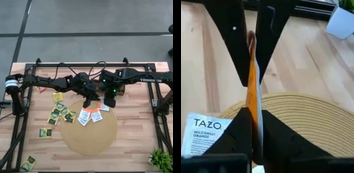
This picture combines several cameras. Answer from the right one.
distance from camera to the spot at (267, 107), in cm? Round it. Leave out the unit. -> 29
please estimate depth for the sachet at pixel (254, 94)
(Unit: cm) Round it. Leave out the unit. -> 10
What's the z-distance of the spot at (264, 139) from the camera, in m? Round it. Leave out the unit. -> 0.09
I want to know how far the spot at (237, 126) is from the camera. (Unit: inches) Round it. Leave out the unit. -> 3
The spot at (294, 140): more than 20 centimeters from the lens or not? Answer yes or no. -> No.
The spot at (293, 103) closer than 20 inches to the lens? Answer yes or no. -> Yes.
